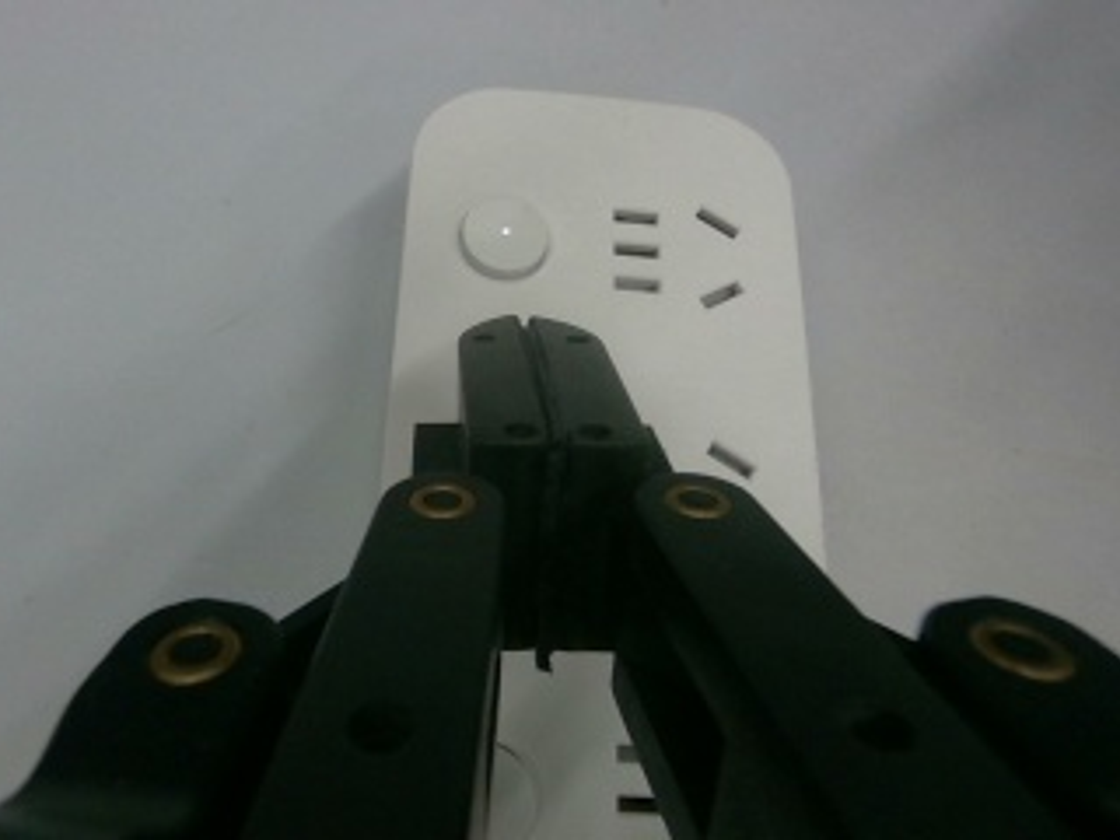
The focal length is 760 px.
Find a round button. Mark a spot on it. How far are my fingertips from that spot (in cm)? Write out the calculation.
Where the fingertips would meet: pixel (502, 387), depth: about 10.8 cm
Round button: pixel (505, 239), depth: about 12.6 cm
Ahead = object depth - fingertip depth = 12.6 - 10.8 = 1.8 cm
Right of the fingertips: about 0.1 cm
Down from the fingertips: about -2.5 cm
Straight-line distance = sqrt(ahead^2 + right^2 + down^2) = sqrt(1.8^2 + 0.1^2 + (-2.5)^2) = 3.1 cm
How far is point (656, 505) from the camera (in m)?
0.074
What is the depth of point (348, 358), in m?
0.151
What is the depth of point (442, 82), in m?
0.174
